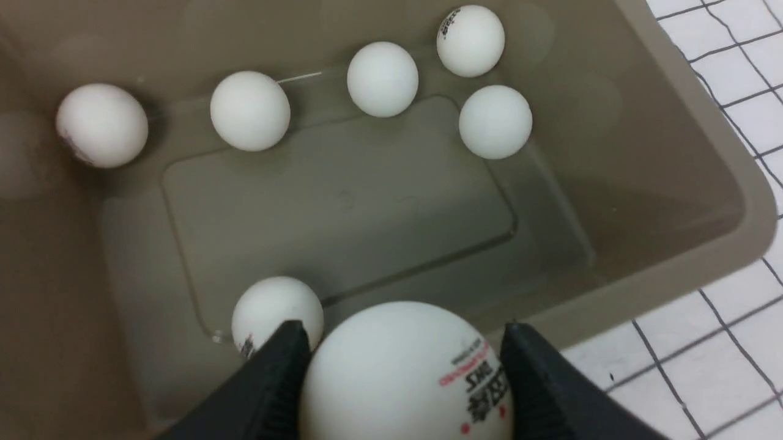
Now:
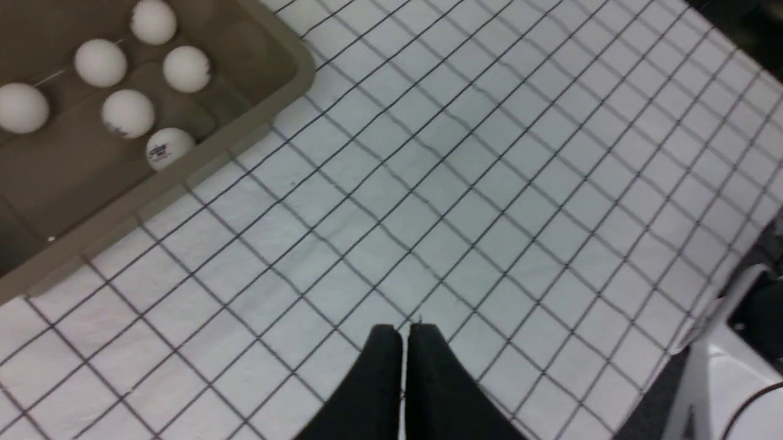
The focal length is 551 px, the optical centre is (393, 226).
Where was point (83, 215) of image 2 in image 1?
hidden
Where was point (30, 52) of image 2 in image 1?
[293, 31]
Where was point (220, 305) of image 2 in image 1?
out of view
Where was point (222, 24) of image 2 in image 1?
[577, 75]
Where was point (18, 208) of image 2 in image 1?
[189, 263]
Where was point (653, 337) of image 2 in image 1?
out of view
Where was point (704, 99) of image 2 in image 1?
out of view
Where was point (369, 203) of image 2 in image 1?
out of view
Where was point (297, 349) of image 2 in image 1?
out of view
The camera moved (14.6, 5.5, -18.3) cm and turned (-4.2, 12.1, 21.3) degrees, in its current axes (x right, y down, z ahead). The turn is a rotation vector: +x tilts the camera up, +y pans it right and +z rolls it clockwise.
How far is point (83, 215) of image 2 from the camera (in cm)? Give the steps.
In image 1: hidden, so can't triangulate
Depth: about 41.8 cm
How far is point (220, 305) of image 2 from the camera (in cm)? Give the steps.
In image 1: out of view, so can't triangulate
Depth: about 42.3 cm
